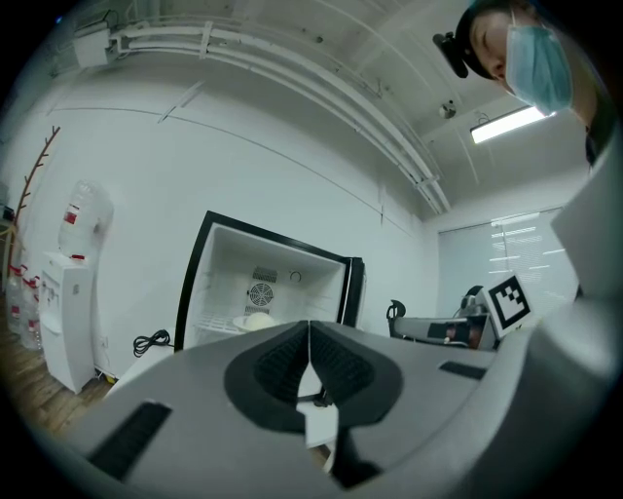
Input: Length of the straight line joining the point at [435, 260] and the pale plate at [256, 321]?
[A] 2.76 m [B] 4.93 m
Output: A
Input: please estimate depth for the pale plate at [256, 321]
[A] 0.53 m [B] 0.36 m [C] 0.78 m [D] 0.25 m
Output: B
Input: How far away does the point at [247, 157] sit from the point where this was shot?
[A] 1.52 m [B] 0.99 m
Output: B
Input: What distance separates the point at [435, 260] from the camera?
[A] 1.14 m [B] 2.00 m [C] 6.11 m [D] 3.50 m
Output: B
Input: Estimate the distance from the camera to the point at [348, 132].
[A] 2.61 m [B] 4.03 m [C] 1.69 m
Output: C
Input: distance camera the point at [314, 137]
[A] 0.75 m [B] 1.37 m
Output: B
